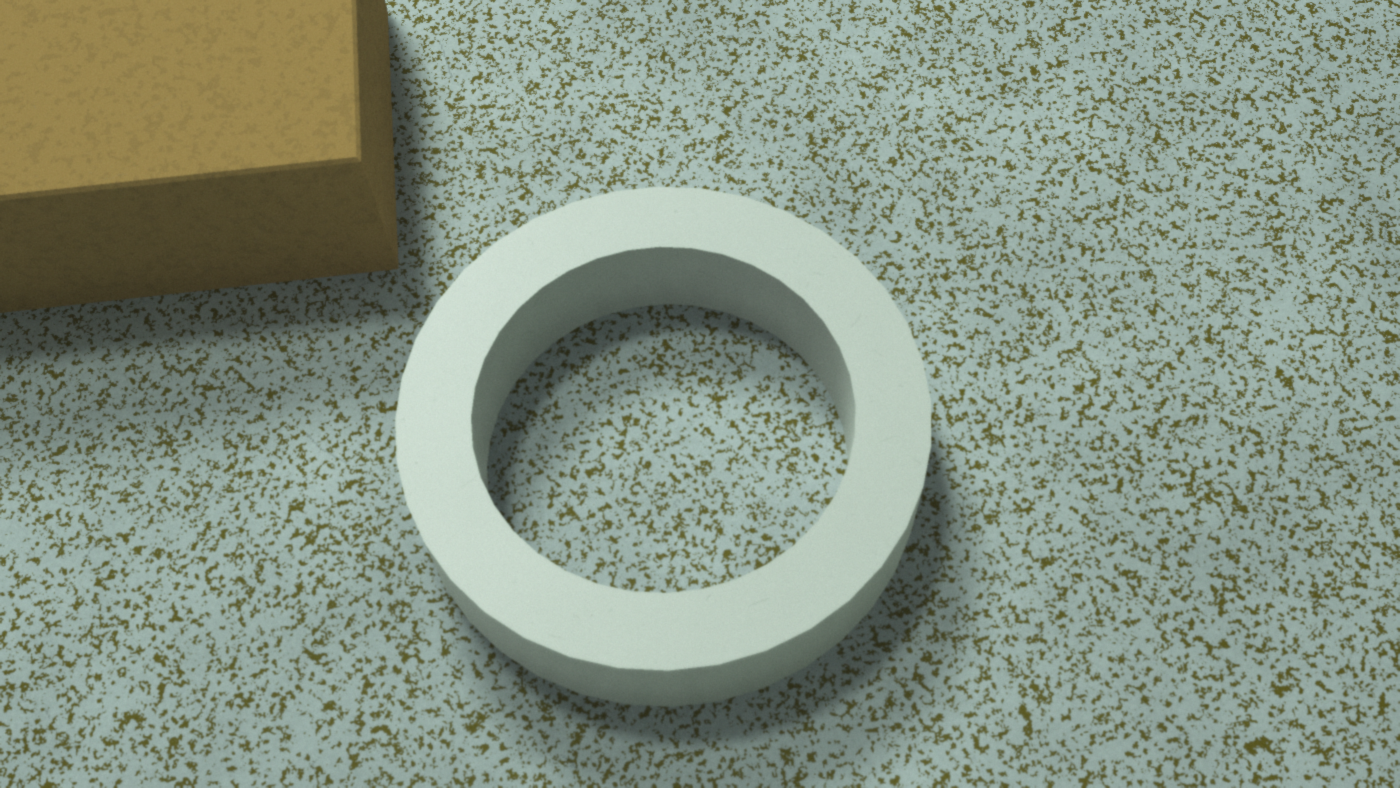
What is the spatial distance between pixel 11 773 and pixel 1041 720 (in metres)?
0.200

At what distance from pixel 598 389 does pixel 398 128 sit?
0.085 m

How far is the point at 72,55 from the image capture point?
1.113ft

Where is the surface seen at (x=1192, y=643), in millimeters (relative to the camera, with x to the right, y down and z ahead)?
(98, 50, 323)

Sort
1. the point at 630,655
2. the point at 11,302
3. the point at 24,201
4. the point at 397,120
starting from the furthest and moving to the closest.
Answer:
the point at 397,120, the point at 11,302, the point at 24,201, the point at 630,655

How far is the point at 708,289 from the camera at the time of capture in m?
0.352

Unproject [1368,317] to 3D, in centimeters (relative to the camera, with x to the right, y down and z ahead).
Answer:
(14.6, -1.7, 35.6)

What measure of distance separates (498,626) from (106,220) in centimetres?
11.9

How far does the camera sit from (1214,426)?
1.130 ft

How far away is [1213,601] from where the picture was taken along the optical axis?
32.7cm

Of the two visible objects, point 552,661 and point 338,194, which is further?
point 338,194

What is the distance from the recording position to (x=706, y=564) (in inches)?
13.09

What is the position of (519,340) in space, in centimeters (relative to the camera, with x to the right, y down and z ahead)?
(-3.8, -1.1, 34.2)

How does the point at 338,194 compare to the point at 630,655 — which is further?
the point at 338,194

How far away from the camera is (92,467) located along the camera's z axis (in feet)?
1.130

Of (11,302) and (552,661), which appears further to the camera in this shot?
(11,302)

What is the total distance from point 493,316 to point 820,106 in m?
0.102

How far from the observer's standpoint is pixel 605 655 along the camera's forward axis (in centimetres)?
29.9

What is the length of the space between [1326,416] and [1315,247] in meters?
0.042

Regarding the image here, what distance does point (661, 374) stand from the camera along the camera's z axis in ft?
1.155

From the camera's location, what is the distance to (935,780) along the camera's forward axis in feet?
1.023

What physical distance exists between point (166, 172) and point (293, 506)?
7.3 centimetres

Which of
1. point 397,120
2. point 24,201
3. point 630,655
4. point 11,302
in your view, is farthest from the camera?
point 397,120
